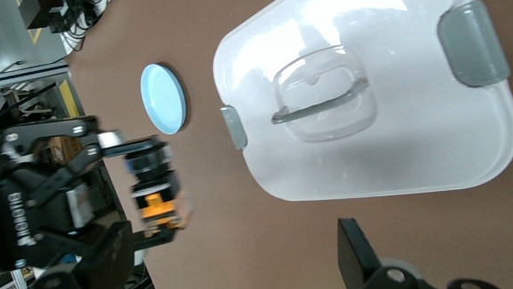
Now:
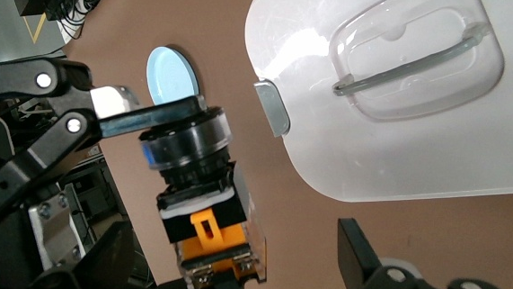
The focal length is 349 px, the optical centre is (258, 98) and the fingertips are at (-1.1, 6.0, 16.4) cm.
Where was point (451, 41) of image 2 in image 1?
[345, 90]
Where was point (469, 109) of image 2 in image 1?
[360, 136]
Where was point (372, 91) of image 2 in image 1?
[300, 119]
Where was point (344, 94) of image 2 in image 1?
[282, 121]
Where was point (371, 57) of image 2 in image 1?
[299, 95]
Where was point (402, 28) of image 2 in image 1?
[317, 77]
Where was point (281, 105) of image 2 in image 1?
[240, 126]
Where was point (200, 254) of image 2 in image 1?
[151, 215]
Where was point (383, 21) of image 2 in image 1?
[305, 70]
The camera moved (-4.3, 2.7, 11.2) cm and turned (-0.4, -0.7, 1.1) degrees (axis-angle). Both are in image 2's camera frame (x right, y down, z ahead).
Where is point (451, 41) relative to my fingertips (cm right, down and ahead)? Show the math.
In image 1: (345, 90)
Lens distortion: small
Without the rotation = (345, 90) rotated by (0.4, 0.7, -1.1) degrees = (349, 86)
Disparity in x = 349 − 451 = -102 px
Pixels from centre = 349 − 258 = 91 px
Depth = (focal length × move right − pixels from centre × move ahead) / disparity = (349 × (-4.3) − 91 × 11.2) / (-102) = (-1500.7 − 1019.2) / (-102) = -2519.9 / (-102) = 24.7 cm
Right of the camera ≈ 13.8 cm
Down from the camera ≈ -4.1 cm
Offset = (right, down, depth) − fingertips = (13.8, -4.1, 24.7) − (-1.1, 6.0, 16.4) = (14.9, -10.1, 8.3) cm
Between the fingers? no
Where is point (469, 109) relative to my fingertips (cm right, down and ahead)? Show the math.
In image 1: (360, 136)
Lens distortion: small
Without the rotation = (360, 136) rotated by (0.4, 0.7, -1.1) degrees = (365, 132)
Disparity in x = 365 − 469 = -104 px
Pixels from centre = 365 − 258 = 107 px
Depth = (focal length × move right − pixels from centre × move ahead) / disparity = (349 × (-4.3) − 107 × 11.2) / (-104) = (-1500.7 − 1198.4) / (-104) = -2699.1 / (-104) = 26.0 cm
Right of the camera ≈ 15.9 cm
Down from the camera ≈ 0.8 cm
Offset = (right, down, depth) − fingertips = (15.9, 0.8, 26.0) − (-1.1, 6.0, 16.4) = (17.0, -5.2, 9.6) cm
Between the fingers? no
